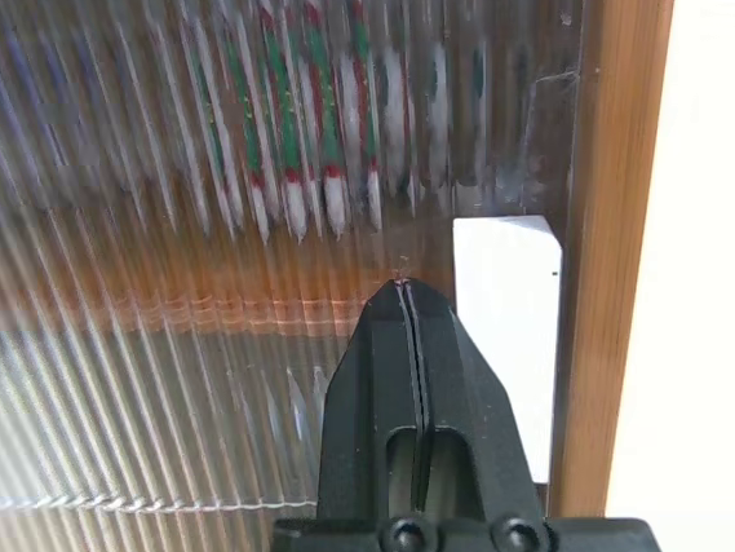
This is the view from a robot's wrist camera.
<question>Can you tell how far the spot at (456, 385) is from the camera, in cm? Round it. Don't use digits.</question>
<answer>Eight centimetres.</answer>
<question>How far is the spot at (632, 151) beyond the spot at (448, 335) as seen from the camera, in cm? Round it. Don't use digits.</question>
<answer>Five centimetres.</answer>
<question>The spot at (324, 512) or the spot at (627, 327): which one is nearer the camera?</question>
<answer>The spot at (324, 512).</answer>
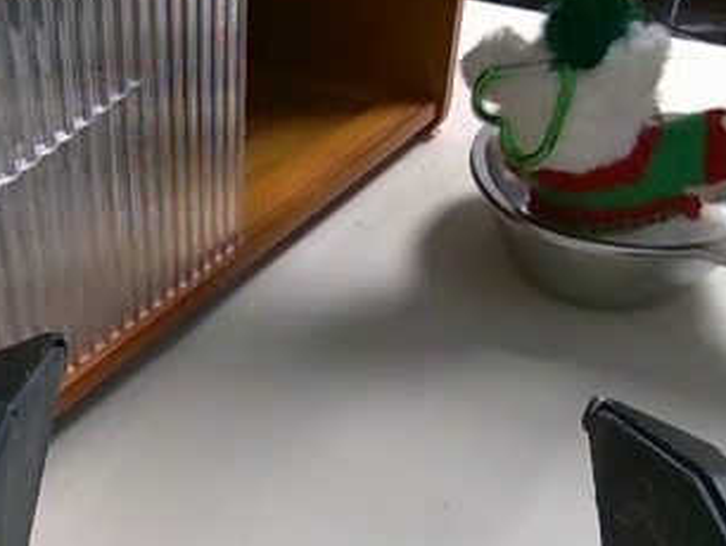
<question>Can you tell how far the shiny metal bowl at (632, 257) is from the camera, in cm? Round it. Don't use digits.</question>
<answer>Thirty-six centimetres.</answer>
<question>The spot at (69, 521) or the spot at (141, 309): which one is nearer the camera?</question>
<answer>The spot at (69, 521).</answer>
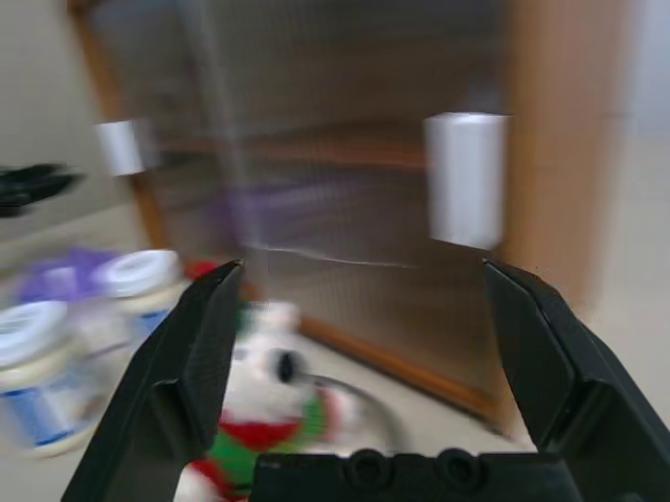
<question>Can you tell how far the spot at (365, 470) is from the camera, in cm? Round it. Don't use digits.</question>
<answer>Six centimetres.</answer>
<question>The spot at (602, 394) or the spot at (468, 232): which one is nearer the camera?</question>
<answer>The spot at (602, 394).</answer>
